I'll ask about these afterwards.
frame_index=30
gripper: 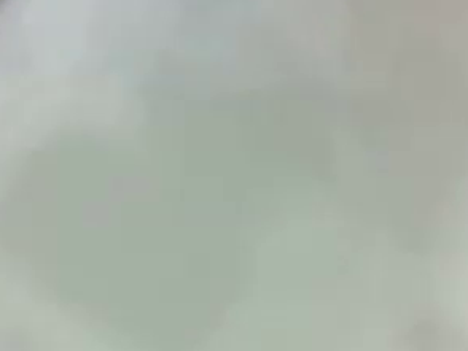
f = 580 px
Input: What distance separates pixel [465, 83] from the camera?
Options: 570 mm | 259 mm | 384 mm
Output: 384 mm
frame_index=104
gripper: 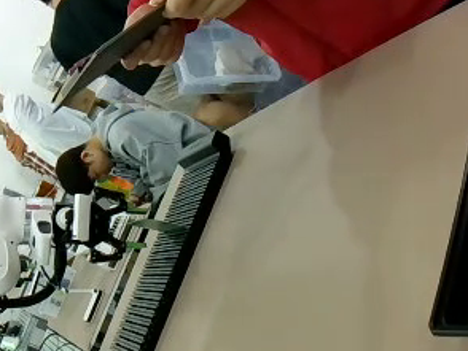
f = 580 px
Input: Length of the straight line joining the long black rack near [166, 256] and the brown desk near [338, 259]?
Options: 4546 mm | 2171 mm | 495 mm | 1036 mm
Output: 495 mm
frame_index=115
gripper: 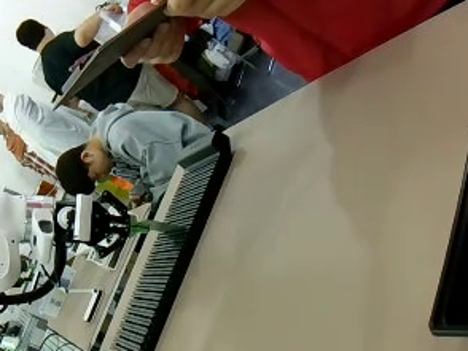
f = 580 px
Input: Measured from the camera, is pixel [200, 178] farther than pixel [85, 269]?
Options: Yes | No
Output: No
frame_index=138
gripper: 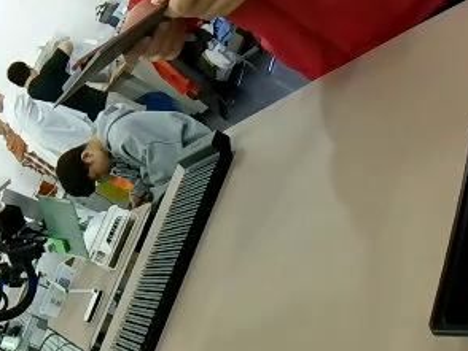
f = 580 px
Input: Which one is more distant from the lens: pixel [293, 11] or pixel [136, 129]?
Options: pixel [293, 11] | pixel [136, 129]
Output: pixel [136, 129]
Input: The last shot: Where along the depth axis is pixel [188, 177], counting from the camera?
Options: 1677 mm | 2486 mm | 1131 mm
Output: 1131 mm
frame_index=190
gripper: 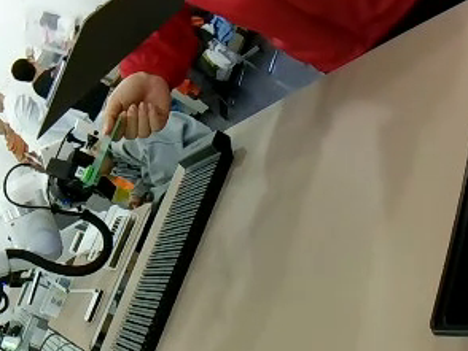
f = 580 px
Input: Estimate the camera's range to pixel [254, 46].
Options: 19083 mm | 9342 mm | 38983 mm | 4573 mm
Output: 4573 mm
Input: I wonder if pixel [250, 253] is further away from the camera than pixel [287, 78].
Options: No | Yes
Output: No
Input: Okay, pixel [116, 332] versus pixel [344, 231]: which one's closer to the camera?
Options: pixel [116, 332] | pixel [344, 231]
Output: pixel [344, 231]
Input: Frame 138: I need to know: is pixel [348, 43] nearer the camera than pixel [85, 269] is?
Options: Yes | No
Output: Yes
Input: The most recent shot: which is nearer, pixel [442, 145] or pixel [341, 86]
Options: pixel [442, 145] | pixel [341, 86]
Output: pixel [442, 145]
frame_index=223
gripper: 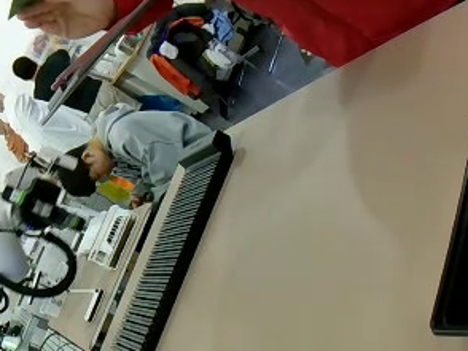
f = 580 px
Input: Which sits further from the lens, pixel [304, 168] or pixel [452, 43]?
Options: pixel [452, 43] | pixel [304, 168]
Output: pixel [304, 168]
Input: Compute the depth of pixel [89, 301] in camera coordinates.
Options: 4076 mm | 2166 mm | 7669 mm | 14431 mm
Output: 2166 mm
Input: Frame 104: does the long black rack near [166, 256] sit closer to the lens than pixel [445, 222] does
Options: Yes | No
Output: No
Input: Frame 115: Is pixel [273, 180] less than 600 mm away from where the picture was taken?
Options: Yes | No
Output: No
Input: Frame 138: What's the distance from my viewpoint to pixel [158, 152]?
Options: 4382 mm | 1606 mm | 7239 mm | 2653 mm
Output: 2653 mm
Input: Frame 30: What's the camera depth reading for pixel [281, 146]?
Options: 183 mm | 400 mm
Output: 400 mm
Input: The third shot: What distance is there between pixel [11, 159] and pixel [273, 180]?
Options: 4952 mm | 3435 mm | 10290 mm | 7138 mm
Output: 4952 mm
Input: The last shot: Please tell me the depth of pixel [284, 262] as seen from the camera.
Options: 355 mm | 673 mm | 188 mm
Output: 673 mm
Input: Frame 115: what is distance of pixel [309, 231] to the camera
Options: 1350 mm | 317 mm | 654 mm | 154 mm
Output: 654 mm
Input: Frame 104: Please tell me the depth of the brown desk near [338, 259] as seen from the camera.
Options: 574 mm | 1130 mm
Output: 574 mm
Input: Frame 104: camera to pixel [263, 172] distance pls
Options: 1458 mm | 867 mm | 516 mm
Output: 867 mm
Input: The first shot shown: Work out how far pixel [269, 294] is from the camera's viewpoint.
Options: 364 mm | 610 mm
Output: 364 mm
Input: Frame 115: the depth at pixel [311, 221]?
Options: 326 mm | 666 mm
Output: 666 mm
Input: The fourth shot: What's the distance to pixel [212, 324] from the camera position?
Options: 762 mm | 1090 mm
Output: 762 mm
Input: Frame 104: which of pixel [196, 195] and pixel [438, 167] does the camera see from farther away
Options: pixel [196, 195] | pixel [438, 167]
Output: pixel [196, 195]
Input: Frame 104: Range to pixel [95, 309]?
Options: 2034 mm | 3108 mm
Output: 2034 mm
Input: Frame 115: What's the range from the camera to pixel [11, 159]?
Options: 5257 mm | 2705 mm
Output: 5257 mm
